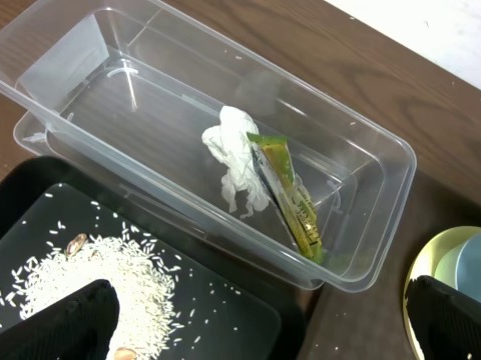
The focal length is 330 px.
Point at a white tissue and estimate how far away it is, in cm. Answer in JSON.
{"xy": [224, 139], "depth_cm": 31.1}
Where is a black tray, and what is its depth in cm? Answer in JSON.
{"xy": [259, 311], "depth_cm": 29.7}
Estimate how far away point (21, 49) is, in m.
0.249
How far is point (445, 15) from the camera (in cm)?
41.3
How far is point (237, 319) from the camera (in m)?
0.291
